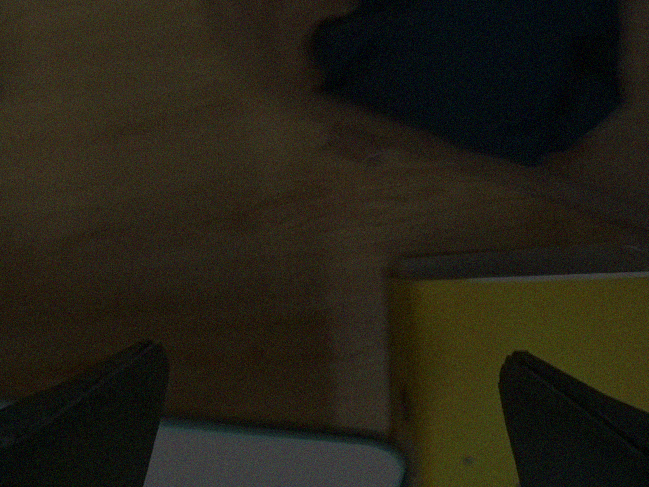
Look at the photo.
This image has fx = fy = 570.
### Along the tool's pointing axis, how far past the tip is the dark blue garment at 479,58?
20.2 centimeters.

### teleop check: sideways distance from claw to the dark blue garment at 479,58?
Right: 7.6 centimeters.

